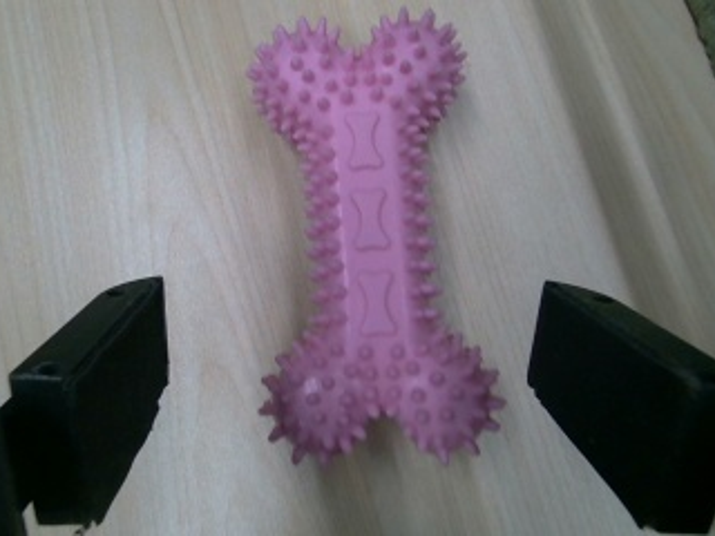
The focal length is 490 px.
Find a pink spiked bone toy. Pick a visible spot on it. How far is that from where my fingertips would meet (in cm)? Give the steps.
Where the fingertips would meet: at (339, 296), depth ≈ 11.2 cm
Pink spiked bone toy: at (376, 362), depth ≈ 11.6 cm
Forward = object depth − fingertip depth = 11.6 − 11.2 = 0.4 cm
Right of the fingertips ≈ 0.9 cm
Down from the fingertips ≈ 1.6 cm
Straight-line distance = √(forward² + right² + down²) = √(0.4² + 0.9² + 1.6²) = 1.9 cm
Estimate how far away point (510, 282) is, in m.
0.142
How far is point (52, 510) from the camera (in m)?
0.067
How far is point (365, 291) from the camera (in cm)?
11.8
